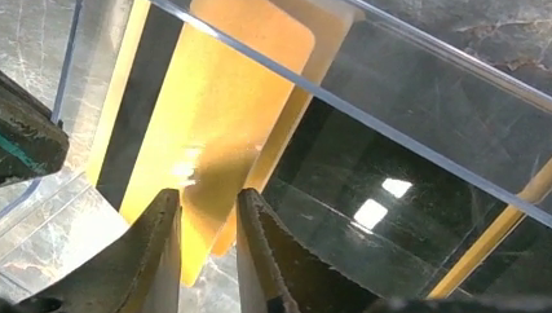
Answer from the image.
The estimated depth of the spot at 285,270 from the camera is 90 mm.
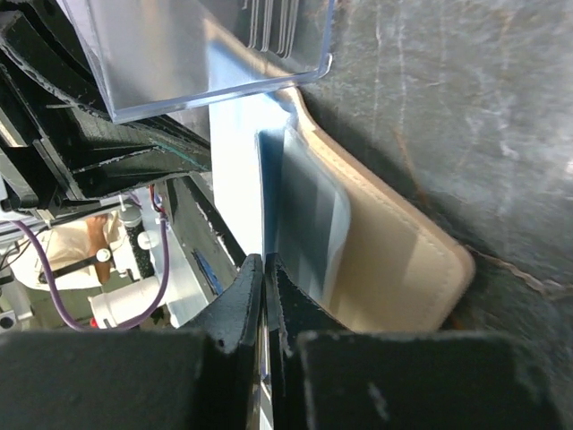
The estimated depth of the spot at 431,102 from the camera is 88 mm.
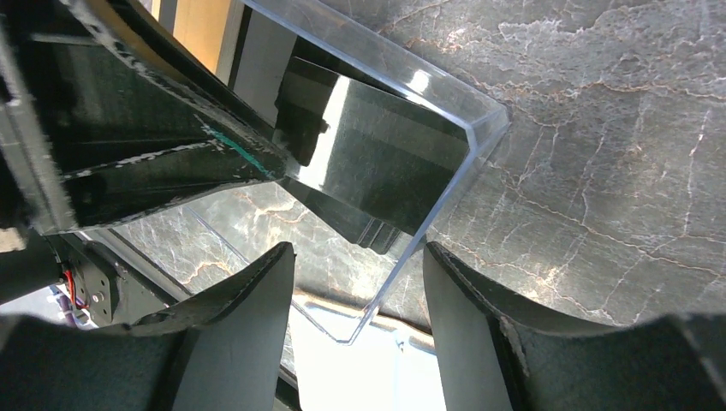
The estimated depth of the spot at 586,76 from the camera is 127 mm.
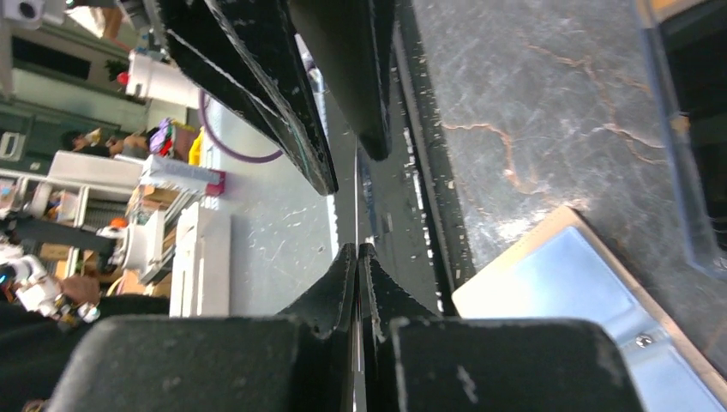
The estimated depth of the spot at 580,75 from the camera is 231 mm.
